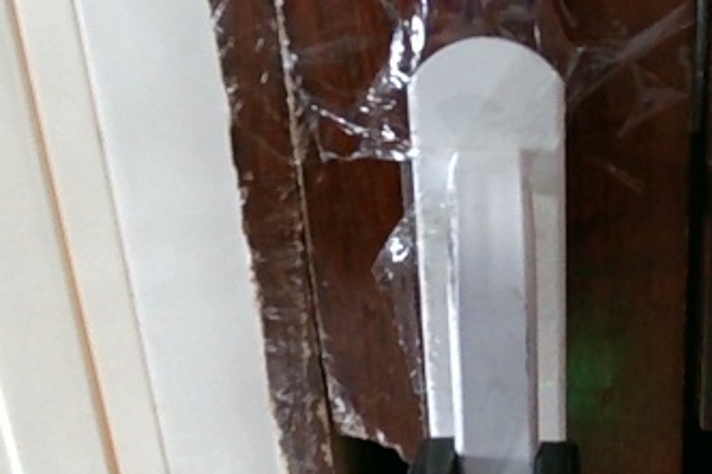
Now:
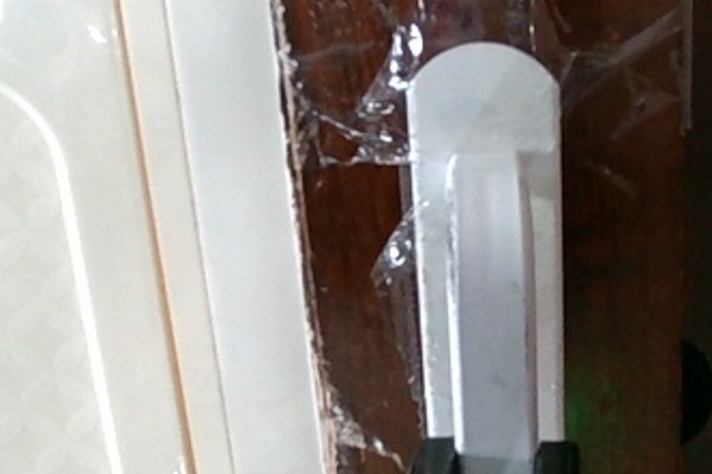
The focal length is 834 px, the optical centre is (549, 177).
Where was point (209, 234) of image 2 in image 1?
[148, 307]
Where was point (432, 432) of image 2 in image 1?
moved
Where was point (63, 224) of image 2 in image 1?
out of view
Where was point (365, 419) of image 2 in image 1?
moved
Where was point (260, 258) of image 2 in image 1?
[213, 335]
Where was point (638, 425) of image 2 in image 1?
moved
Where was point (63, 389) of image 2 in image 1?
out of view
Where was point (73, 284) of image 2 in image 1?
out of view
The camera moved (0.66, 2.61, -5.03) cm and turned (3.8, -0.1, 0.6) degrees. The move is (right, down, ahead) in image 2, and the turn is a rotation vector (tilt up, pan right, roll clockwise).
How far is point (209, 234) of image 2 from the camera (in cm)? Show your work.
Match in image 1: (148, 307)
Lens distortion: small
With the camera's turn undone = (148, 307) rotated by (-3.8, 0.1, -0.6) degrees = (146, 368)
Disparity in y = 368 - 234 = 134 px
Pixels from centre = 368 - 177 = 191 px
Depth = (focal length × move down - pixels from centre × move ahead) / disparity = (834 × 2.61 - 191 × (-5.03)) / 134 = (2176.74 - (-960.73)) / 134 = 3137.47 / 134 = 23.4 cm
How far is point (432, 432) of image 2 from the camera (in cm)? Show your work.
Match in image 1: it moved, so can't triangulate
Depth by eye ≈ 17.6 cm
